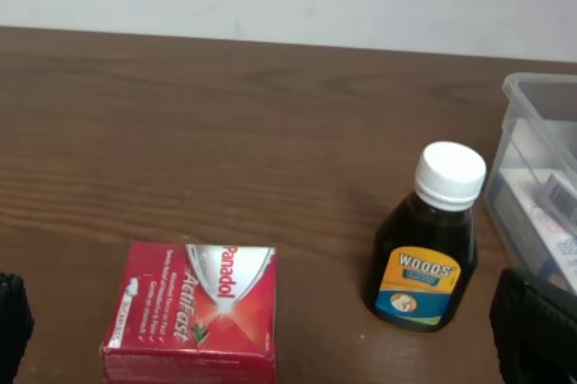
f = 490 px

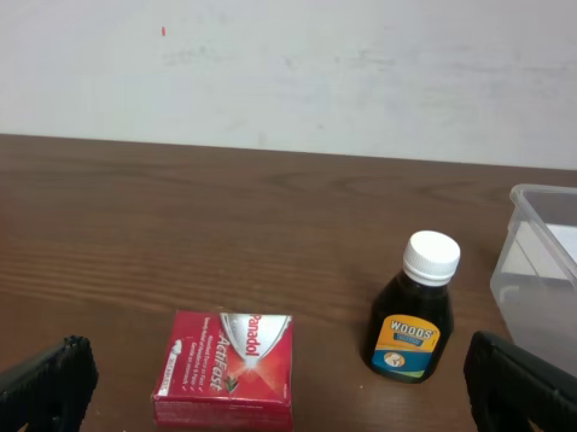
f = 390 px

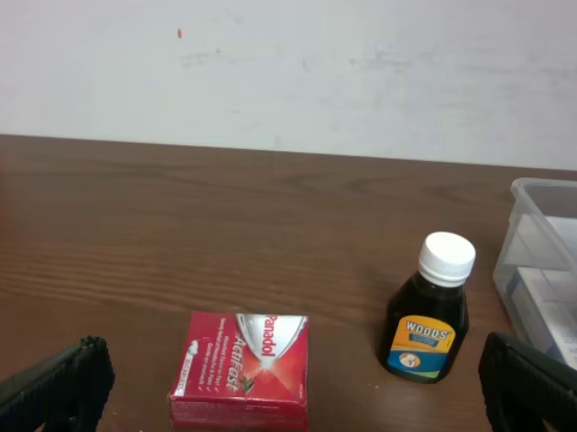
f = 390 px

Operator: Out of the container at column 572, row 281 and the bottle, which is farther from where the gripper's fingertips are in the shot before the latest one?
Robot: container
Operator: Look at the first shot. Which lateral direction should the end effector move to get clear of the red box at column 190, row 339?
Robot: right
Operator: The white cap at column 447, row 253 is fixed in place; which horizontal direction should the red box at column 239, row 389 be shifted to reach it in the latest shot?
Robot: right
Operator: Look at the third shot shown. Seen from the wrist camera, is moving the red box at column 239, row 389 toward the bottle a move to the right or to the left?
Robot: right
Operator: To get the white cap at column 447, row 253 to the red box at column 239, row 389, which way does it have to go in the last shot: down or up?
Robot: down
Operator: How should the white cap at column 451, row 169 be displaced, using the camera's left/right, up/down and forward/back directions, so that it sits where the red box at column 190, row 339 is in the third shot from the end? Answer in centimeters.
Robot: left: 12.3, down: 8.4 and forward: 0.9
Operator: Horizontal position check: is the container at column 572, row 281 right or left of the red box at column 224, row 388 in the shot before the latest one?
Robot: right
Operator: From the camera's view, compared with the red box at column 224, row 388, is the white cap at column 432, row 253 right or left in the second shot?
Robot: right
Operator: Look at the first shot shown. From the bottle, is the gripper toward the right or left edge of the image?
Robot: left
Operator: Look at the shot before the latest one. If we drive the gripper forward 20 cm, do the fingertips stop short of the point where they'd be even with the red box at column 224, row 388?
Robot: Nope.
